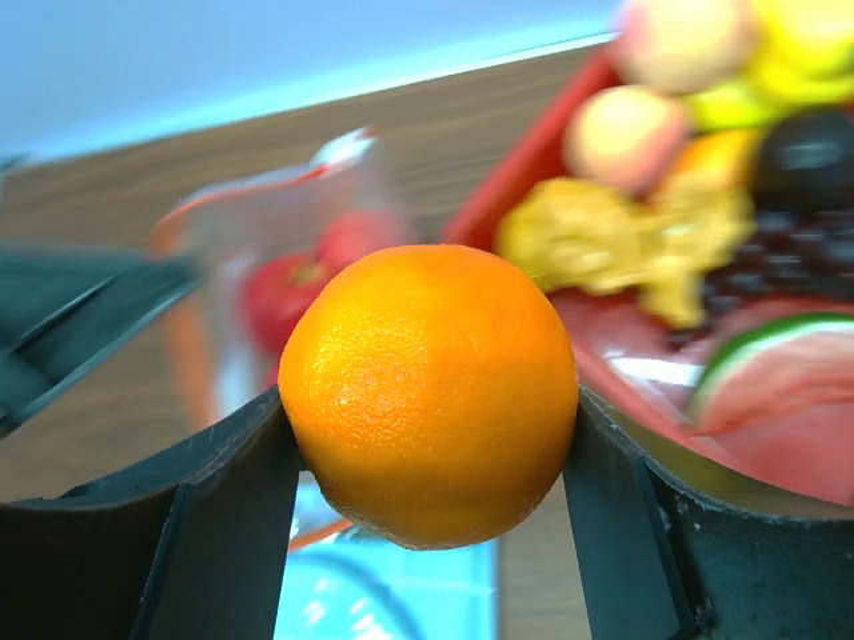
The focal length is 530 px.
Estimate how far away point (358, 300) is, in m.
0.12
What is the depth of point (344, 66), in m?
0.51
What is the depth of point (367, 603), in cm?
41.5
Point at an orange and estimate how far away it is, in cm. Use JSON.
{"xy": [427, 388], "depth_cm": 10.7}
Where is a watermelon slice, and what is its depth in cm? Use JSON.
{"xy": [787, 388], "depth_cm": 34.2}
